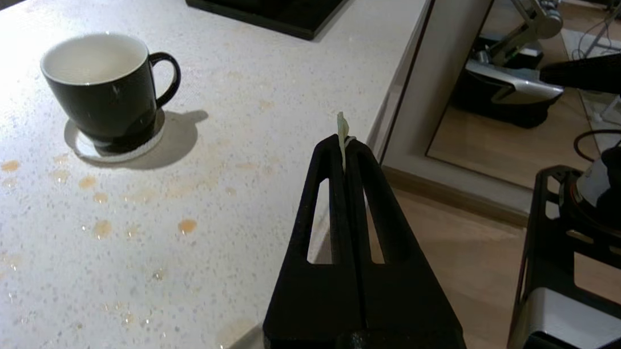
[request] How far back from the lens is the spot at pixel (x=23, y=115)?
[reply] The depth is 16.4 inches.
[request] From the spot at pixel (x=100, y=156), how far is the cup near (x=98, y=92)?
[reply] Around 3.5 inches, point to point.
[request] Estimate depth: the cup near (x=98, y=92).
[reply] 12.6 inches from the camera.
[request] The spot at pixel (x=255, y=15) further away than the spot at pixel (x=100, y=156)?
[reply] Yes
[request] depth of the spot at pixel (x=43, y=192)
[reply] Depth: 13.8 inches.
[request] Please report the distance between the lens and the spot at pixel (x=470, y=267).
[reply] Roughly 48.8 inches from the viewpoint.
